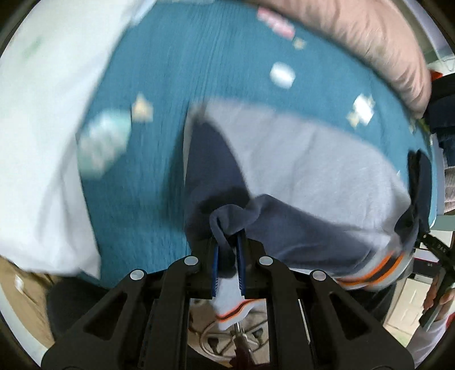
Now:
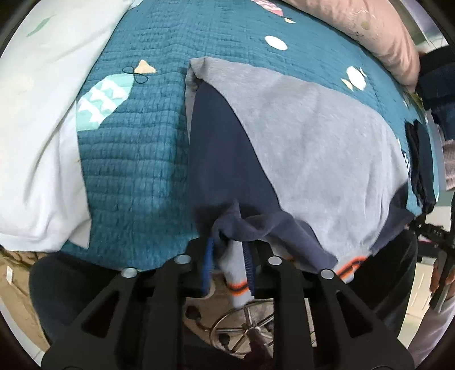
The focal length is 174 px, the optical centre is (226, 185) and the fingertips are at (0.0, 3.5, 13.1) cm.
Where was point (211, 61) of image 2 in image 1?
[210, 102]
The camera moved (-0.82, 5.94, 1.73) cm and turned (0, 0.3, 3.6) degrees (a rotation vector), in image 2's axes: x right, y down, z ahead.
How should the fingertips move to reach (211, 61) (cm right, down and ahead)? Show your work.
In image 1: (210, 102)
Lens distortion: too large to triangulate
Estimated depth: about 16.1 cm
Right of the camera: about -1.7 cm
Down from the camera: about -14.1 cm
Offset = (right, down, depth) - fingertips = (-1.7, -14.1, 16.1) - (0.0, 3.5, 13.1) = (-1.7, -17.6, 3.0) cm
If I closed now, would that point be between the fingertips? no
